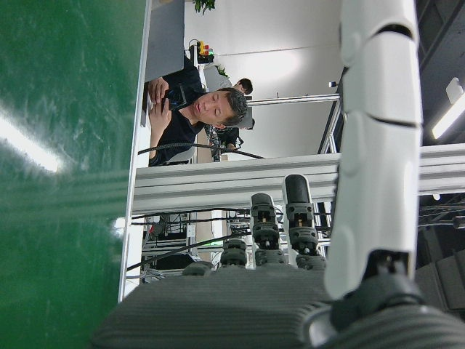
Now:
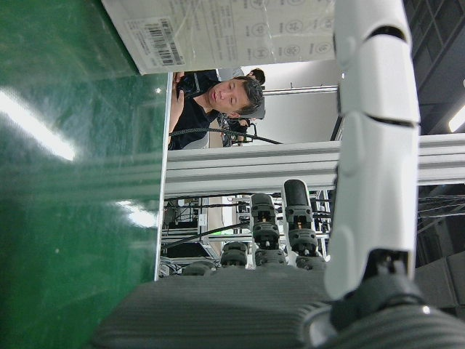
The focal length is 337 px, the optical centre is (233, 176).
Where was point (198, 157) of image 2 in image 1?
[172, 173]
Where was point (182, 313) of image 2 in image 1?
on the gripper
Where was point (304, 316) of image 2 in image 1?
on the gripper
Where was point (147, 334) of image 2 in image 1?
on the gripper
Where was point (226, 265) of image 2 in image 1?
on the gripper
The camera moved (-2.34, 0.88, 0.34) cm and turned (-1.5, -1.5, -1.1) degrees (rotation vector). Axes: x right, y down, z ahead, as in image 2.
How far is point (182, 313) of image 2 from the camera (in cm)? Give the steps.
In image 1: it moves with the camera, so can't triangulate
Depth by eye ≈ 7.8 cm
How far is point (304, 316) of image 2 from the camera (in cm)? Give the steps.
In image 1: it moves with the camera, so can't triangulate
Depth by eye ≈ 7.6 cm
